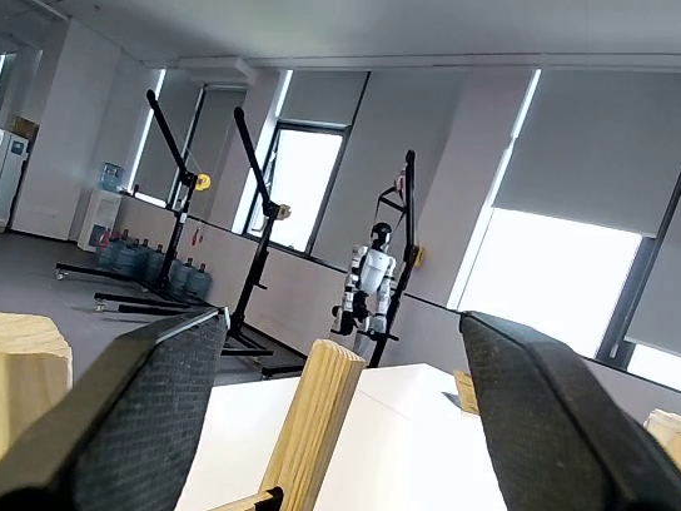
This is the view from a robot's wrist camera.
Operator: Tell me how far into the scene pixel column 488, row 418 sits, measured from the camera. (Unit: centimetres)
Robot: ~8.1 cm
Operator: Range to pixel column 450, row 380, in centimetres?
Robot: ~123.9 cm
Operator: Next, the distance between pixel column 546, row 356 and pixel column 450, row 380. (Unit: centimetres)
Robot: ~128.6 cm
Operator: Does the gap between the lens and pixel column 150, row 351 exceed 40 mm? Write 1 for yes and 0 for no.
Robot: 1
